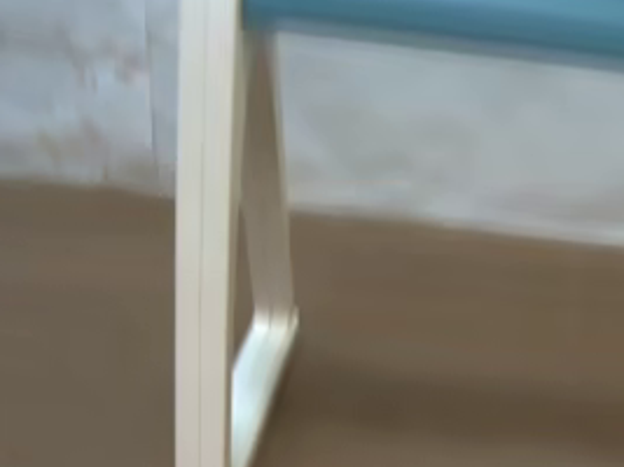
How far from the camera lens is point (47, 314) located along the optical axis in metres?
0.507

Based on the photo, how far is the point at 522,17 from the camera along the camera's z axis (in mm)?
279

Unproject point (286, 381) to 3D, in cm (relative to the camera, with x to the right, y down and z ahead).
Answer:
(-1.3, 8.4, 44.0)

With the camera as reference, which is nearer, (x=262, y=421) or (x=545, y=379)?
(x=262, y=421)

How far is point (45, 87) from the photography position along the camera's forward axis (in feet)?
2.151

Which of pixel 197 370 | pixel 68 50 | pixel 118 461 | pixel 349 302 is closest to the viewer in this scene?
pixel 197 370

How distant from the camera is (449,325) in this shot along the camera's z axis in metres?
0.493

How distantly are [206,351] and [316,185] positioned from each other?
332 millimetres

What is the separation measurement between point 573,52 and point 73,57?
45.5cm

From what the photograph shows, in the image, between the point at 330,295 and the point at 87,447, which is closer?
the point at 87,447

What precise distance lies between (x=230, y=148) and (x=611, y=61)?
0.148 metres

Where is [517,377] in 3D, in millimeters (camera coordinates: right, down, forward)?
(123, 86, 441)

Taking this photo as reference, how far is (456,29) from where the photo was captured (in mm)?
285

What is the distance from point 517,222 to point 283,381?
0.271m

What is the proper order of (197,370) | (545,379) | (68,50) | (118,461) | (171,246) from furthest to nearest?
1. (68,50)
2. (171,246)
3. (545,379)
4. (118,461)
5. (197,370)

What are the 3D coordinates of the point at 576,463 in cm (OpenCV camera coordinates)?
(13.6, 11.9, 37.2)

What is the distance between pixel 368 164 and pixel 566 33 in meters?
0.351

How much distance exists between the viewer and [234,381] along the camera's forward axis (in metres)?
0.418

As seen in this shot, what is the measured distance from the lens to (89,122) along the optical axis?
659 mm

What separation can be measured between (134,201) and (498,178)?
0.953ft

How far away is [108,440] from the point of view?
40.0 cm

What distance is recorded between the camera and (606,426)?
0.399 meters
